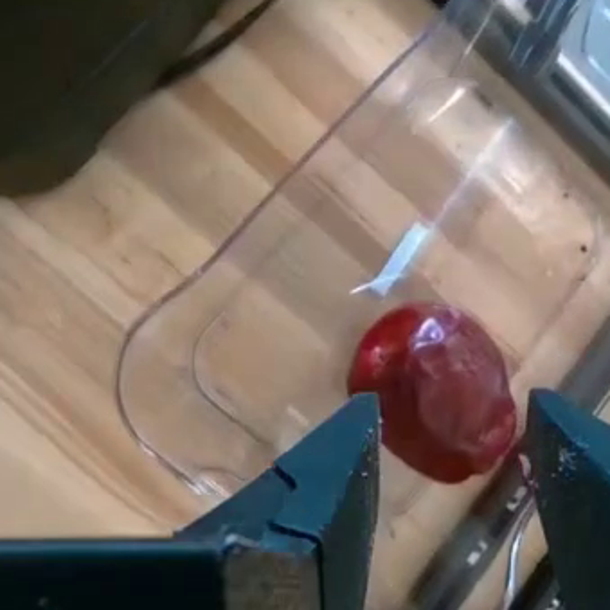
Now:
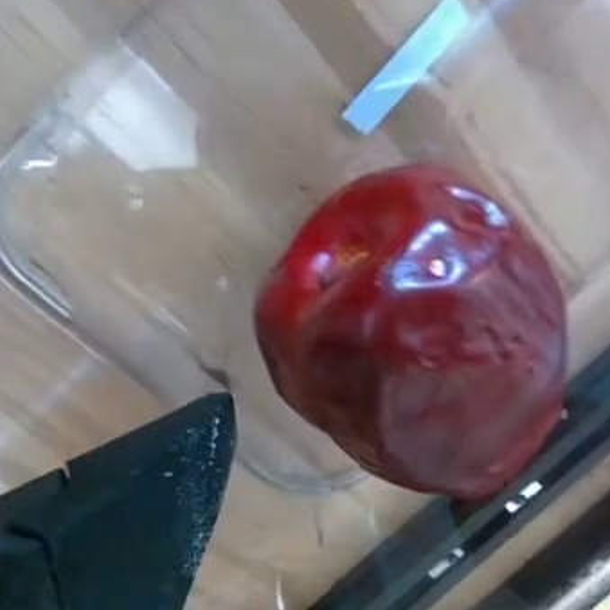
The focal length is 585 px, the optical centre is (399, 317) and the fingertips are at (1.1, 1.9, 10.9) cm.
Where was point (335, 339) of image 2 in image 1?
[393, 377]
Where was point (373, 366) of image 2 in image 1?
[412, 382]
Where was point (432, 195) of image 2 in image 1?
[425, 308]
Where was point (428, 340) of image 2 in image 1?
[434, 366]
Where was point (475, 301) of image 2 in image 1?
[452, 346]
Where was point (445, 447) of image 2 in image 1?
[453, 421]
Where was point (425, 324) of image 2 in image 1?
[432, 359]
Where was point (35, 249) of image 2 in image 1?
[215, 381]
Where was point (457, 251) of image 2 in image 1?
[441, 327]
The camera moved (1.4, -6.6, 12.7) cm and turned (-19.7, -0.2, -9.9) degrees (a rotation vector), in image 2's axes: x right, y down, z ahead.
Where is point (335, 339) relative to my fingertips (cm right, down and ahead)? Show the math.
Same point in image 1: (393, 377)
Lens distortion: small
Without the rotation = (393, 377) rotated by (19.7, 0.2, 9.9) degrees = (402, 172)
Disparity in y = 172 - 339 = -167 px
Pixels from centre = 172 - 317 = -145 px
Depth = (focal length × move down - pixels from centre × move ahead) / disparity = (585 × (-6.6) - (-145) × 12.7) / (-167) = (-3861 - (-1841.5)) / (-167) = -2019.5 / (-167) = 12.1 cm
Right of the camera = (x - centre x) × depth / focal length = (335 - 399) × 12.1 / 585 = -1.3 cm
Down from the camera = (y - centre y) × depth / focal length = (339 - 317) × 12.1 / 585 = 0.5 cm
From the fingertips = (right, down, depth) - fingertips = (-1.3, 0.5, 12.1) - (1.1, 1.9, 10.9) = (-2.4, -1.4, 1.2) cm
Between the fingers? no
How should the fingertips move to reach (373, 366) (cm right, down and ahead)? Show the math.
Same point in image 1: (412, 382)
Lens distortion: small
Without the rotation = (412, 382) rotated by (19.7, 0.2, 9.9) degrees = (420, 181)
Disparity in y = 181 - 366 = -185 px
Pixels from centre = 181 - 317 = -136 px
Depth = (focal length × move down - pixels from centre × move ahead) / disparity = (585 × (-6.6) - (-136) × 12.7) / (-185) = (-3861 - (-1727.2)) / (-185) = -2133.8 / (-185) = 11.5 cm
Right of the camera = (x - centre x) × depth / focal length = (373 - 399) × 11.5 / 585 = -0.5 cm
Down from the camera = (y - centre y) × depth / focal length = (366 - 317) × 11.5 / 585 = 1.0 cm
From the fingertips = (right, down, depth) - fingertips = (-0.5, 1.0, 11.5) - (1.1, 1.9, 10.9) = (-1.6, -0.9, 0.6) cm
Between the fingers? maybe
